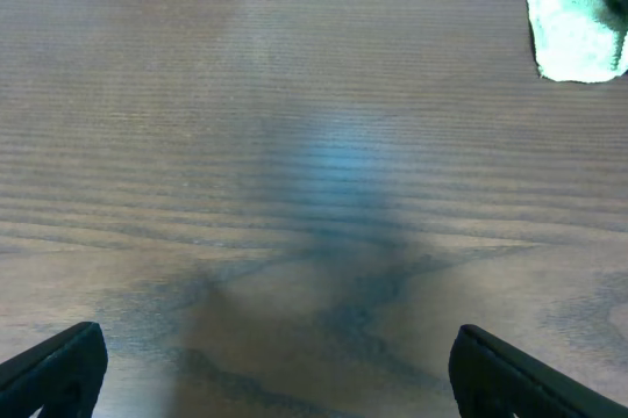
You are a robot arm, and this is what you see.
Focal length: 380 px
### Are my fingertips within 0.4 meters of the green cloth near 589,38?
Yes

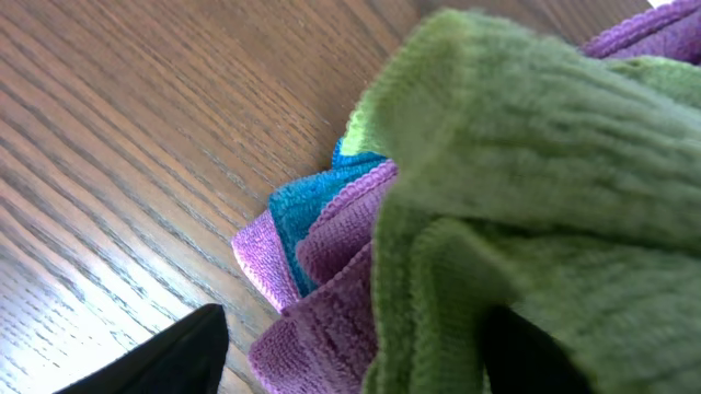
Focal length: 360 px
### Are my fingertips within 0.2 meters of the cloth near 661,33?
Yes

